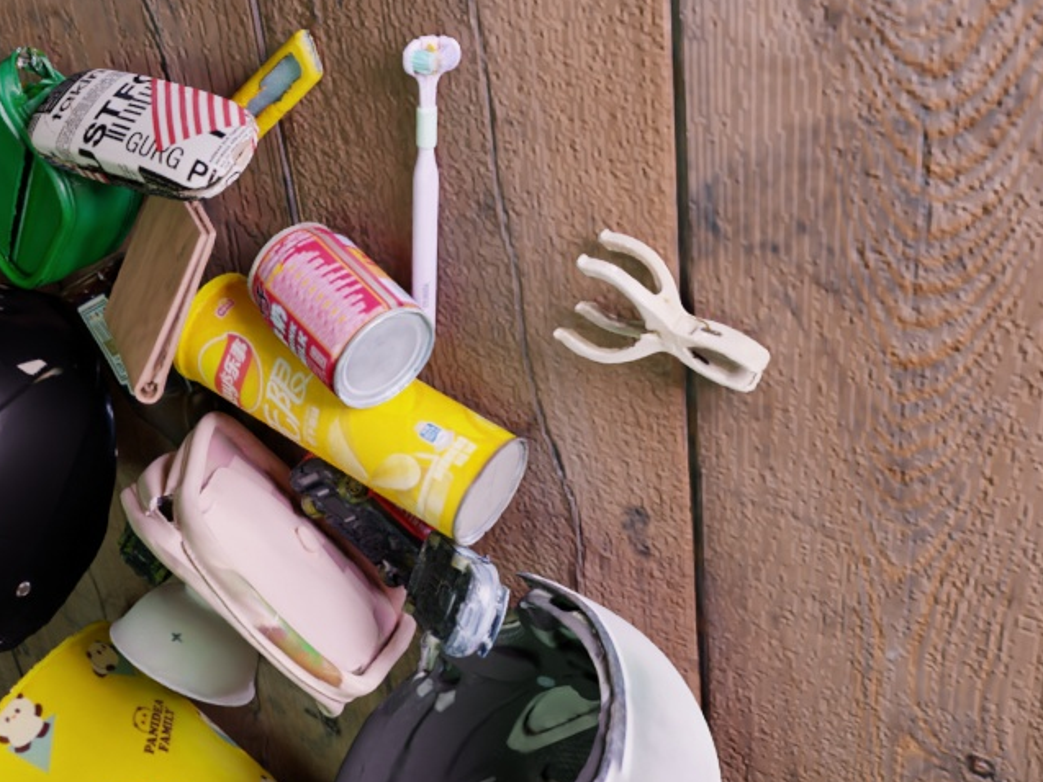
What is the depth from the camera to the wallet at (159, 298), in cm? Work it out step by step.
Edge pixels: (202, 202), (135, 398)
True size across the line of sight ~ 12.4 cm
Size in the image = sqrt((202 - 135)**2 + (398 - 202)**2) = 207 px
Focal length ~ 1500 px
Distance from the camera = focal length * true size / size in the image = 1500 * 12.4 / 207 = 89.9 cm
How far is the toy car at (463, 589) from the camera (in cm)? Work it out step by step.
Edge pixels: (408, 577), (503, 622)
True size across the line of sight ~ 6.0 cm
Size in the image = sqrt((503 - 408)**2 + (622 - 577)**2) = 105 px
Distance from the camera = focal length * true size / size in the image = 1500 * 6.0 / 105 = 85.7 cm
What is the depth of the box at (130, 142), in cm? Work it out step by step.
Edge pixels: (37, 106), (251, 160)
True size across the line of sight ~ 12.4 cm
Size in the image = sqrt((251 - 37)**2 + (160 - 106)**2) = 221 px
Distance from the camera = focal length * true size / size in the image = 1500 * 12.4 / 221 = 84.2 cm
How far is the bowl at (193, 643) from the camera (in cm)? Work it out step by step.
Edge pixels: (135, 602), (247, 704)
True size across the line of sight ~ 11.2 cm
Size in the image = sqrt((247 - 135)**2 + (704 - 602)**2) = 151 px
Distance from the camera = focal length * true size / size in the image = 1500 * 11.2 / 151 = 111.3 cm
